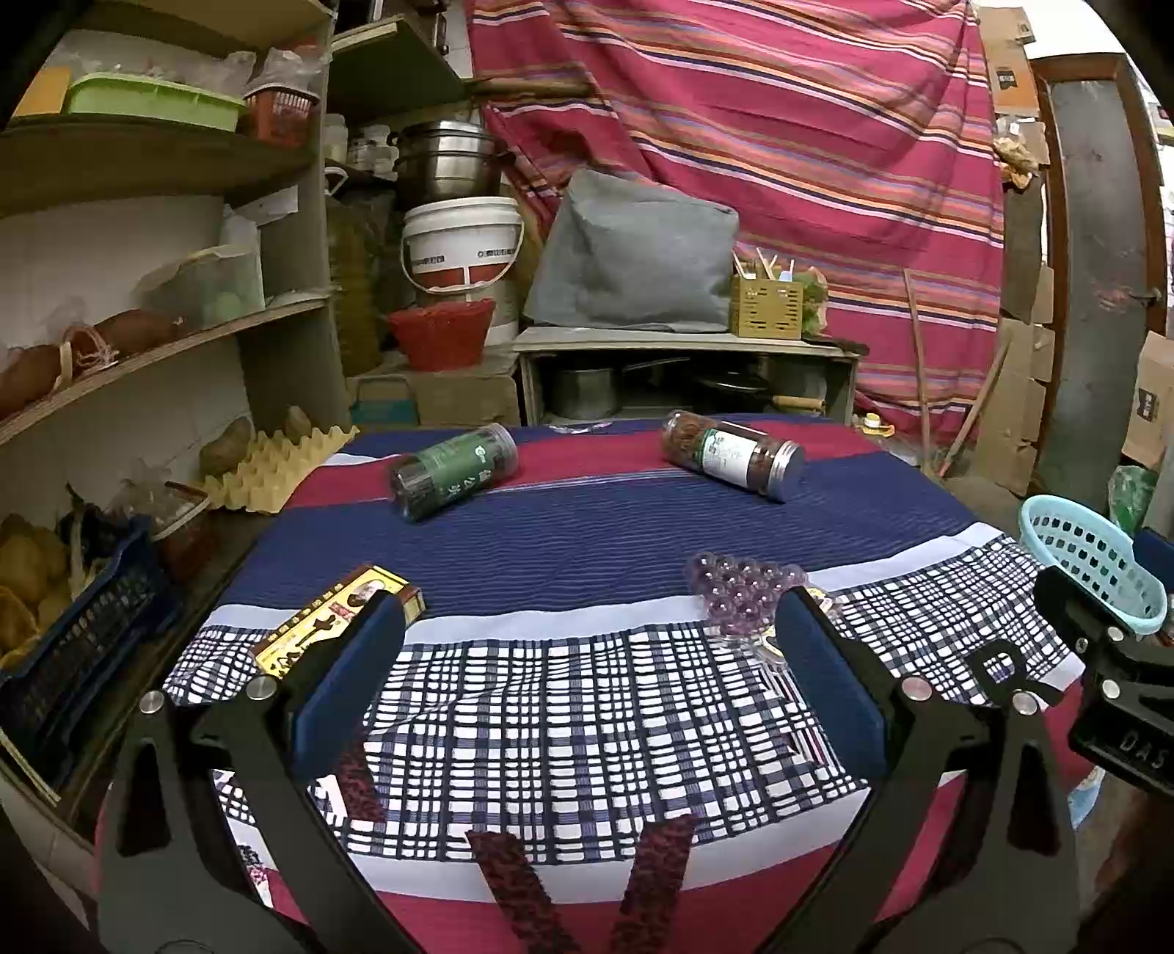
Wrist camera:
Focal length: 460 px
If the metal-lidded jar seen at (x=734, y=455) were picked up and set down at the green-labelled jar seen at (x=452, y=470), which way would it have moved across the image: left or right?
left
The metal-lidded jar seen at (x=734, y=455) is the target. Which way does the yellow box seen at (x=331, y=616) have to move in the image to reach it, right or left?
right
which direction in depth does the green-labelled jar seen at (x=452, y=470) travel to get to the yellow box seen at (x=331, y=616): farther from the camera or closer to it?
closer
Is the 2.3cm opening of the gripper too small for the metal-lidded jar seen at (x=734, y=455)? Yes or no?
yes
Imagine the robot picked up the yellow box seen at (x=331, y=616) and placed it at the metal-lidded jar seen at (x=734, y=455). Would it have moved the object closer to the camera or farther from the camera?
farther
In this photo, which way must the yellow box seen at (x=331, y=616) travel vertically to reach the metal-lidded jar seen at (x=734, y=455): up or down?
up
Determine whether the green-labelled jar seen at (x=452, y=470) is down or up from the yellow box seen at (x=331, y=616) in the image.
up
